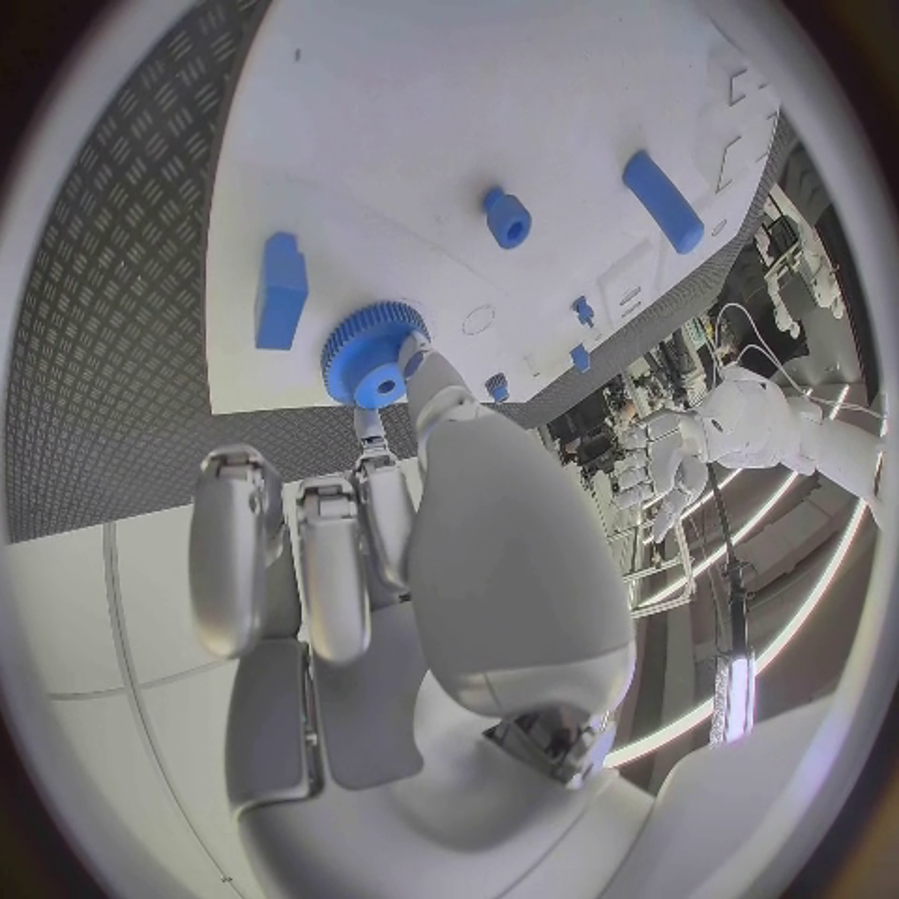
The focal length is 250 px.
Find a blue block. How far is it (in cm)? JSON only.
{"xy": [281, 291], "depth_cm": 5.4}
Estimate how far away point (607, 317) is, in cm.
22.7
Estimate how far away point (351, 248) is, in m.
0.076
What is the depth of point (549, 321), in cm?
19.2
